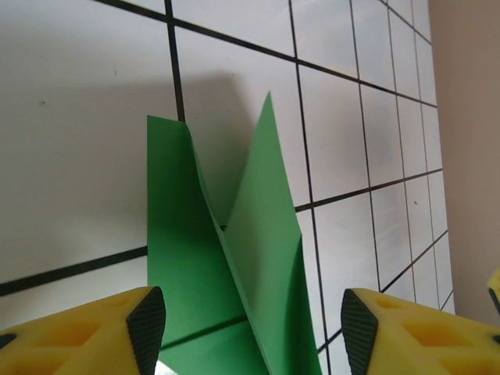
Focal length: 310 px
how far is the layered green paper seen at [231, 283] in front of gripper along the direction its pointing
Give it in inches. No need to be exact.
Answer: 2 in
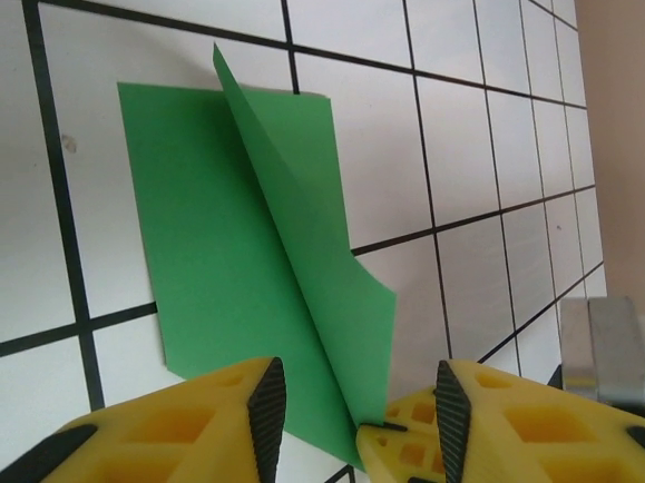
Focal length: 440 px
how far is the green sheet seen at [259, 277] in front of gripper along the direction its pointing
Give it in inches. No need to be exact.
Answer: 3 in
